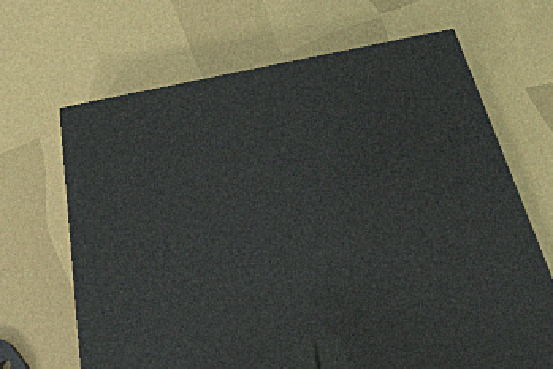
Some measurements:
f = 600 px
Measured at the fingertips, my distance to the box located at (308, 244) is 58 millimeters.
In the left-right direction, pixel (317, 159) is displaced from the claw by 7 millimeters right.
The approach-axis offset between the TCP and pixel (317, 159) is 78 millimeters.
